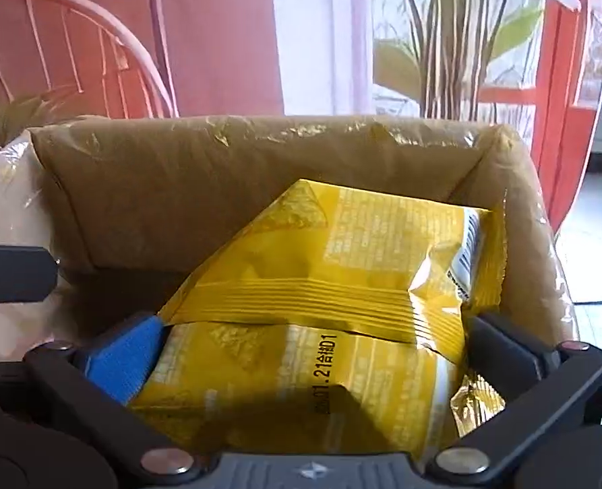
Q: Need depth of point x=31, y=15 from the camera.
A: Estimated at 38.4cm.
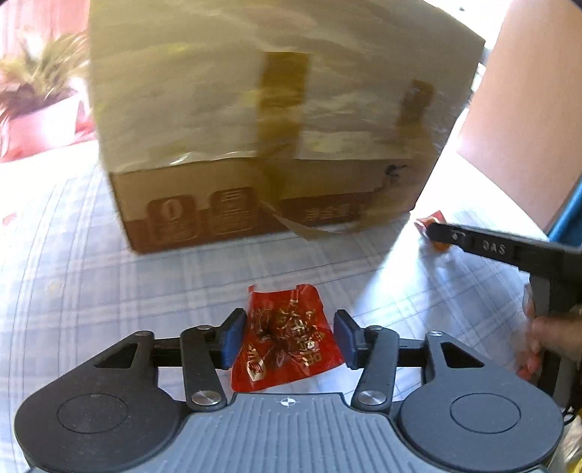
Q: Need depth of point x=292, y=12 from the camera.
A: Estimated at 10.3cm.
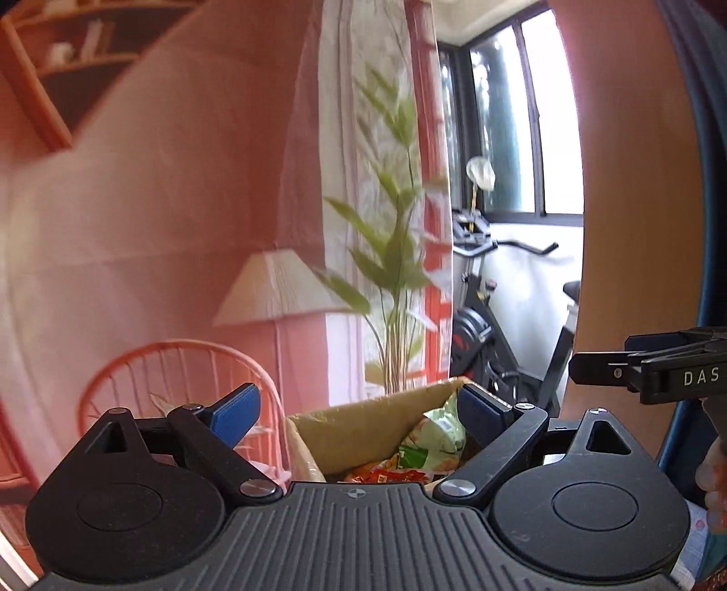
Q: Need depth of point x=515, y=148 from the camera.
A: Estimated at 153.1cm.
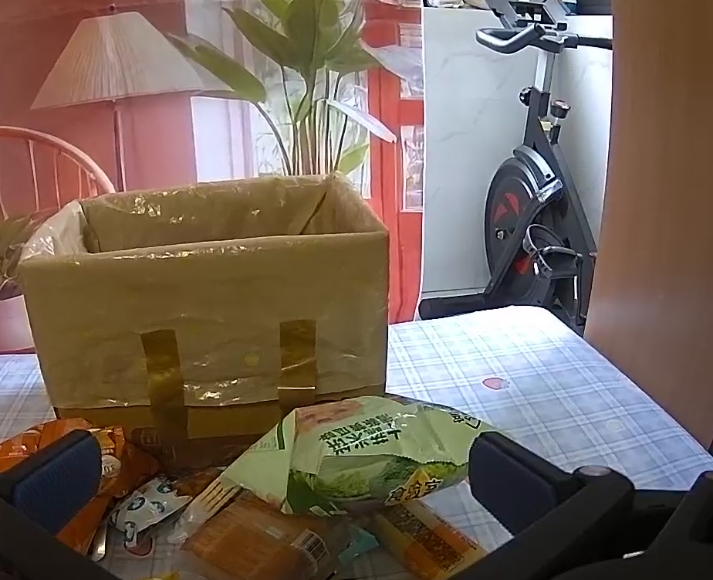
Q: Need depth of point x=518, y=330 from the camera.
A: Estimated at 75.5cm.
